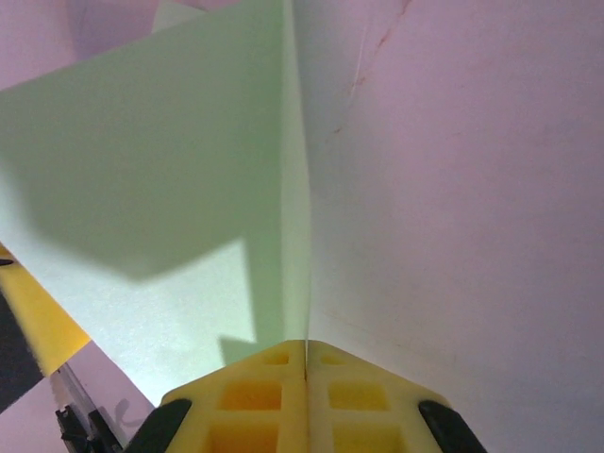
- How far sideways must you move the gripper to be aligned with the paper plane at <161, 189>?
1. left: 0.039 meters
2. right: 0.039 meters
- 1
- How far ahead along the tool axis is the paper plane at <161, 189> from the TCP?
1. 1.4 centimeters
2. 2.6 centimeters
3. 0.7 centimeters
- 2
